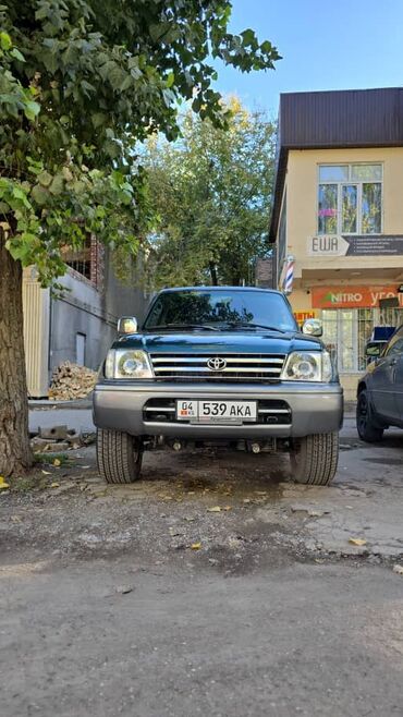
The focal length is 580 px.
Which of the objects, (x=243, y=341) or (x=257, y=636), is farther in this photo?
(x=243, y=341)

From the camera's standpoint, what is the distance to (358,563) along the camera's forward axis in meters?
3.31

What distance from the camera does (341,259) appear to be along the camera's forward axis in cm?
1437

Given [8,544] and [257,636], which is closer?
[257,636]

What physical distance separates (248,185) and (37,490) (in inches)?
807

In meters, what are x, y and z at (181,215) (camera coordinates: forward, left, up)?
(22.17, 0.77, 5.49)

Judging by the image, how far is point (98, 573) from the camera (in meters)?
3.14

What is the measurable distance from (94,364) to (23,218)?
53.5 feet

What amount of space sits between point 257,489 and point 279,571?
5.45 feet

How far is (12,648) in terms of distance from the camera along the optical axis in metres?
2.33

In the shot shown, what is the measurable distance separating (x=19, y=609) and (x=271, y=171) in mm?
22987

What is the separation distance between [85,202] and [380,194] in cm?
1222

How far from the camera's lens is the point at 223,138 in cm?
2275

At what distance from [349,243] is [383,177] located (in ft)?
6.29

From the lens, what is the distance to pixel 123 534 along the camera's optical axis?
3.74m

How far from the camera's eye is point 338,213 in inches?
583

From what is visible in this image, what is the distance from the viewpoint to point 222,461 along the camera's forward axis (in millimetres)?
6020

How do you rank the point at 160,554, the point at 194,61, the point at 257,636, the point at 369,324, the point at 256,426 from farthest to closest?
1. the point at 369,324
2. the point at 194,61
3. the point at 256,426
4. the point at 160,554
5. the point at 257,636

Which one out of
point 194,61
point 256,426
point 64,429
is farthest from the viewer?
point 64,429

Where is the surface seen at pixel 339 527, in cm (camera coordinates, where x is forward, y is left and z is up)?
(388, -93, -114)

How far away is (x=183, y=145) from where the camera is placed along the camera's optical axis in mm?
22750

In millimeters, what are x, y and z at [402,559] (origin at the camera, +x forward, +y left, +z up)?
(3379, -1174, -1174)

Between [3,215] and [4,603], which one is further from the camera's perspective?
[3,215]
